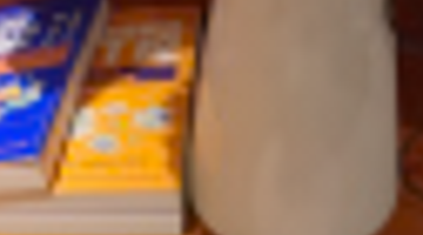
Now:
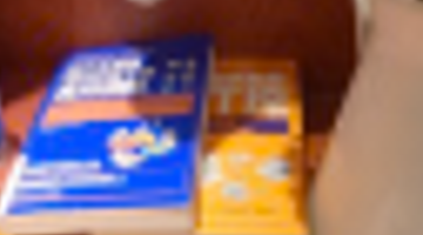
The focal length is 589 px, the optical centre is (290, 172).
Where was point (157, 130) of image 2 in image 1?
[27, 84]
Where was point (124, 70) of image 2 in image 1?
[10, 29]
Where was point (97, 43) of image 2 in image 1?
out of view
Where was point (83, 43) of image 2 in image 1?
out of view
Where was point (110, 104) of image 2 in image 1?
out of view
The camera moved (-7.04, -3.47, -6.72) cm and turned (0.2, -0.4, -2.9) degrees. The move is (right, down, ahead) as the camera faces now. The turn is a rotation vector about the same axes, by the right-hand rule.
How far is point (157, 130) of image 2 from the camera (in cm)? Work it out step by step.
Same point in image 1: (27, 84)
Lens distortion: too large to triangulate
Estimated depth ≈ 42.7 cm
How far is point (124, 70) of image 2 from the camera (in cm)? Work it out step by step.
Same point in image 1: (10, 29)
Lens distortion: too large to triangulate
Estimated depth ≈ 49.1 cm
